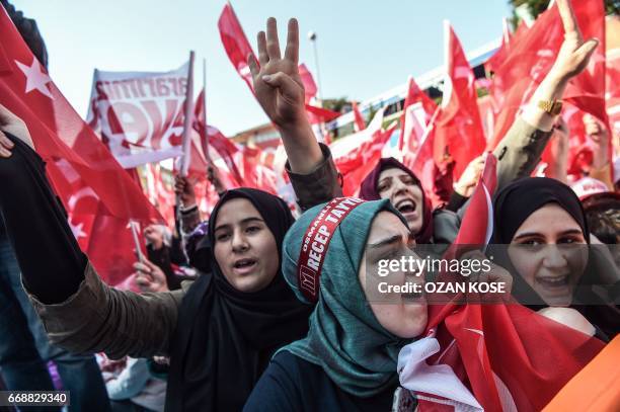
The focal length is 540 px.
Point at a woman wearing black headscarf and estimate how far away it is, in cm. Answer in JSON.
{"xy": [553, 252], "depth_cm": 92.7}
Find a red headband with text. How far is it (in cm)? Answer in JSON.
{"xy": [320, 243], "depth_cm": 90.5}
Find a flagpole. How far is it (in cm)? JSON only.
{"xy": [186, 138], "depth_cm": 190.5}
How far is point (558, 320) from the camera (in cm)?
78.9
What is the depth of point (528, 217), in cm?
98.0
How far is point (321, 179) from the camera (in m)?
1.20
